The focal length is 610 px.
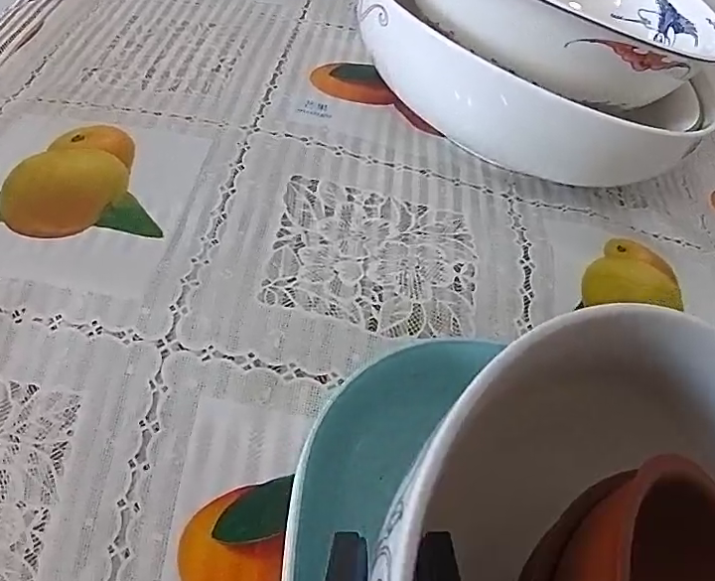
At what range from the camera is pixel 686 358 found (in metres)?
0.122

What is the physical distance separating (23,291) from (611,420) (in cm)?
19.3

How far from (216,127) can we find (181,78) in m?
0.046

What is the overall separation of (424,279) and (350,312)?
35mm

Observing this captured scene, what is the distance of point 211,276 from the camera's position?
21.6 centimetres

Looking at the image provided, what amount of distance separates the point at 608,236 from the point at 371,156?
11.6 cm

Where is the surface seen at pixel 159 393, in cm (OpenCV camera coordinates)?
(-6.3, 3.1, 18.5)

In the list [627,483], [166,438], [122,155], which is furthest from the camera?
[122,155]

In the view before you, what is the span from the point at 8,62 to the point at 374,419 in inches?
10.91

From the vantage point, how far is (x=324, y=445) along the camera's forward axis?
148 mm

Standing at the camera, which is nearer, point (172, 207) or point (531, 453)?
point (531, 453)

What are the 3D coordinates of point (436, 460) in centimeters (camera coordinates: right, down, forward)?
(1.1, 2.4, 8.5)

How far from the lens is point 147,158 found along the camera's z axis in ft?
0.808

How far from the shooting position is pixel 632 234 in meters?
0.281

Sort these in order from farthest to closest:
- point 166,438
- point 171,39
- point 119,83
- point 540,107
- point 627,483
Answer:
point 171,39
point 119,83
point 540,107
point 166,438
point 627,483

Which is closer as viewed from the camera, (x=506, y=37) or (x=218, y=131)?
(x=506, y=37)

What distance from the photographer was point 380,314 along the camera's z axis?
0.220 meters

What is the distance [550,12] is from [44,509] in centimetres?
24.4

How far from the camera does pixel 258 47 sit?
0.313 metres

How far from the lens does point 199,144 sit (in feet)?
0.842

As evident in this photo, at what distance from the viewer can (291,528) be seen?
5.23 inches

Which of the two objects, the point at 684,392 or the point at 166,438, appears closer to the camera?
the point at 684,392

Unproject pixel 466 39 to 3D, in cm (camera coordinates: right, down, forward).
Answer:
(4.6, -11.2, 25.1)
